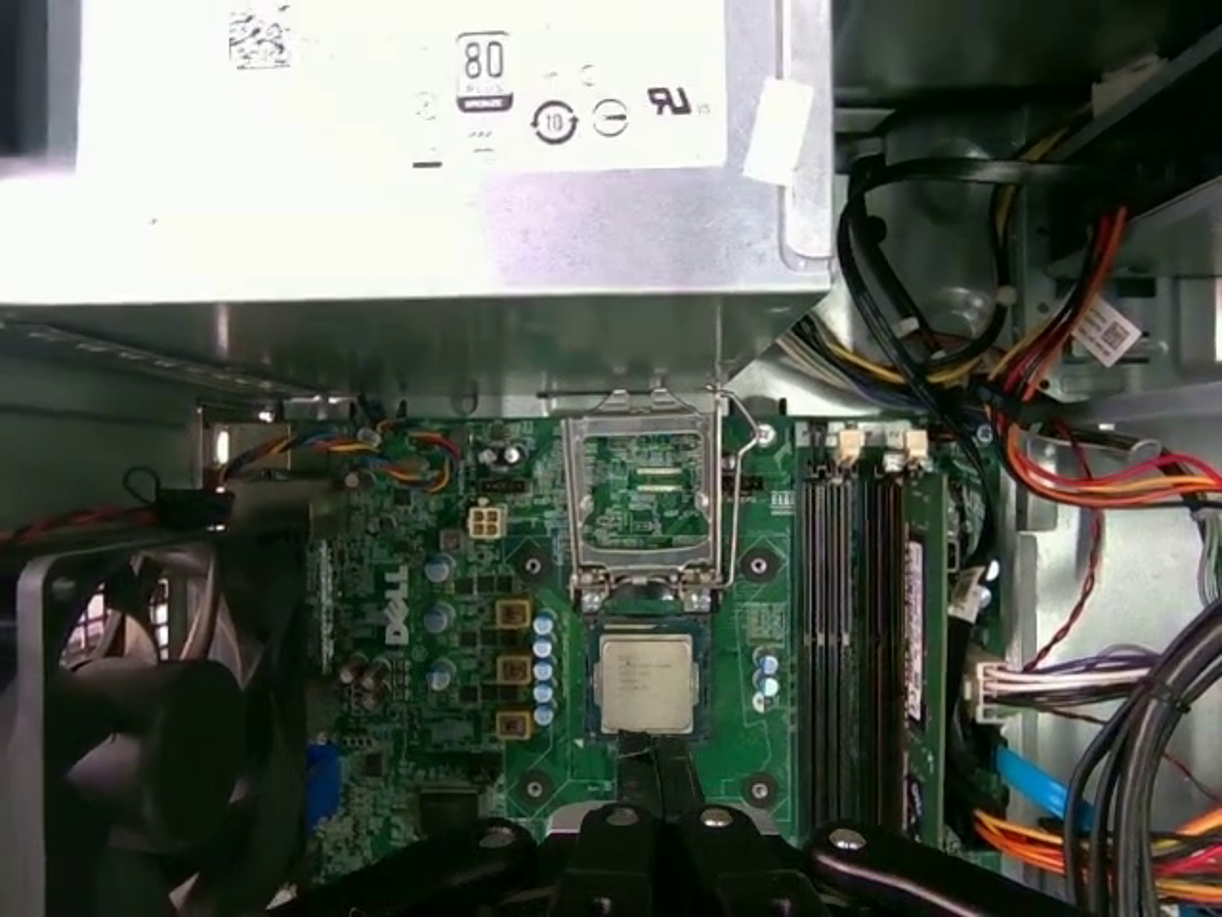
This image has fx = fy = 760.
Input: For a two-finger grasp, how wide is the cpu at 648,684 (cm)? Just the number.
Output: 3.4
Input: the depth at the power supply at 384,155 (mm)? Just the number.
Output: 112
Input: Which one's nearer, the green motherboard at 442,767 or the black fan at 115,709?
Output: black fan
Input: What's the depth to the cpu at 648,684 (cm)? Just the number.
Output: 24.8
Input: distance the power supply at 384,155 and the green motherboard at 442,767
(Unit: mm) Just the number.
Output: 208
